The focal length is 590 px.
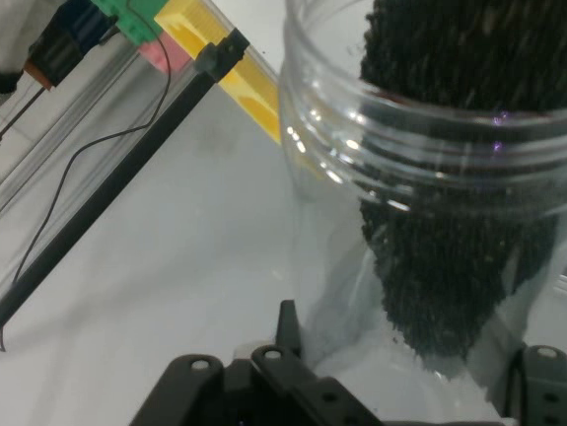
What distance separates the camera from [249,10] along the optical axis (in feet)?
1.780

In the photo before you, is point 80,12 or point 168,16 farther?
point 80,12

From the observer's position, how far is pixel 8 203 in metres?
2.836

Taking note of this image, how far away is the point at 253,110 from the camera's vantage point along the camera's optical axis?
936 millimetres

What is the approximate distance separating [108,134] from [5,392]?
1203 millimetres

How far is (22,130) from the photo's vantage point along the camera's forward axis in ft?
10.055

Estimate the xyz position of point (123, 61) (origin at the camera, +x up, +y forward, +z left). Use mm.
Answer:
(745, 2957, 784)

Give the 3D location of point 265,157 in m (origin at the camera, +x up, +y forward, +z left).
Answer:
(0.133, 1.417, 0.042)

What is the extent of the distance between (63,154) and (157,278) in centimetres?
154.4

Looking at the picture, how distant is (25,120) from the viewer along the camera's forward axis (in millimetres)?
3058

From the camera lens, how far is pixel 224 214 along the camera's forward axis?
1.377 meters

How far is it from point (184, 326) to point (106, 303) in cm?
34.6

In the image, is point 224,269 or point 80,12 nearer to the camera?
point 224,269

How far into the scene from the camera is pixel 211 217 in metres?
1.404

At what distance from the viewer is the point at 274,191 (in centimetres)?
130.3

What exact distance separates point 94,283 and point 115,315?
0.204 m

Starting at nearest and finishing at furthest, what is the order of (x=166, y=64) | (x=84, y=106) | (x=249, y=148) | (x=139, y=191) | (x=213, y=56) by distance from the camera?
(x=213, y=56)
(x=249, y=148)
(x=139, y=191)
(x=166, y=64)
(x=84, y=106)

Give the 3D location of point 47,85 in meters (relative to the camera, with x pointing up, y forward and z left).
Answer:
(0.527, 2.486, 0.970)

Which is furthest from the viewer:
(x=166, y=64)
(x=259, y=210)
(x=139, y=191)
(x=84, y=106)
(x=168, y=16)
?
(x=84, y=106)

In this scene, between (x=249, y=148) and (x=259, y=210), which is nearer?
(x=259, y=210)

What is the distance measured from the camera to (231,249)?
4.170ft

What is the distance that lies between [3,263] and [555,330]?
2.159 metres

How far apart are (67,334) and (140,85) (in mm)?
1365
